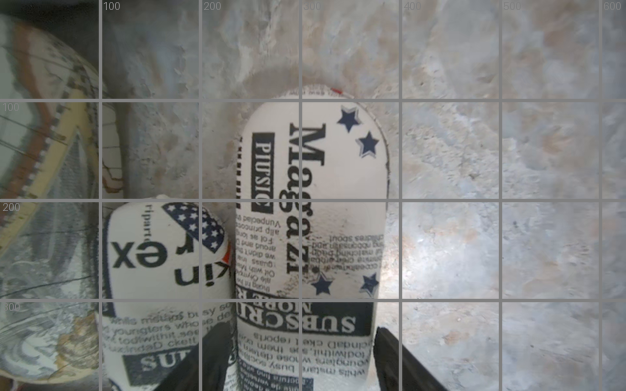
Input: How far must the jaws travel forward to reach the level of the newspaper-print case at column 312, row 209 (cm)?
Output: 0.6 centimetres
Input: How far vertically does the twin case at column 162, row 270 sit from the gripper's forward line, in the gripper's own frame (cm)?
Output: 3.0 centimetres up
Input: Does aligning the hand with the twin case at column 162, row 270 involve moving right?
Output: nope
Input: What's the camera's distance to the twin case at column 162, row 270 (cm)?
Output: 8.2 centimetres
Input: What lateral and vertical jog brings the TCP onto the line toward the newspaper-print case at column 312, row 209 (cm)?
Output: 0.3 centimetres right / 5.2 centimetres up
